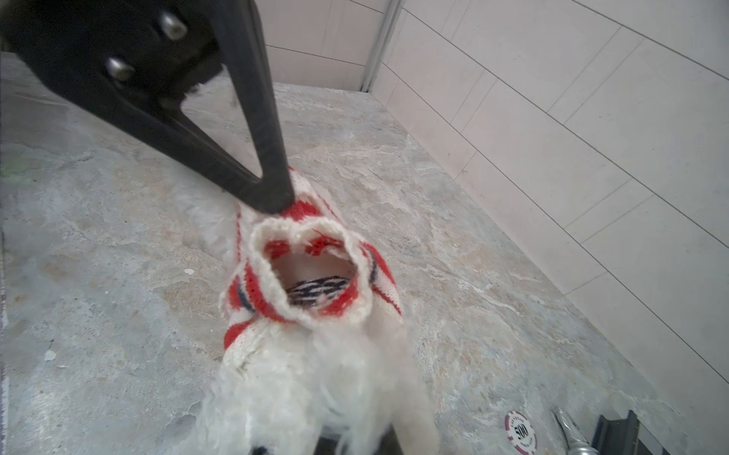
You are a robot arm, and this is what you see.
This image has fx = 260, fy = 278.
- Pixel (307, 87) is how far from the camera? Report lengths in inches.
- 25.1 inches, roughly.
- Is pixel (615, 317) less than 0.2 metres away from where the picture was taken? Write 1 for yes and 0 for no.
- 0
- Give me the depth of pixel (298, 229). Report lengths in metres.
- About 0.100 metres from the camera.
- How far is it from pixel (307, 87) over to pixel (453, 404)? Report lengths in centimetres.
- The distance is about 67.8 centimetres.
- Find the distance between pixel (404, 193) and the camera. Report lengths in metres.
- Approximately 0.513 metres.
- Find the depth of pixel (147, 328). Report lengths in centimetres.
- Around 23.1 centimetres.
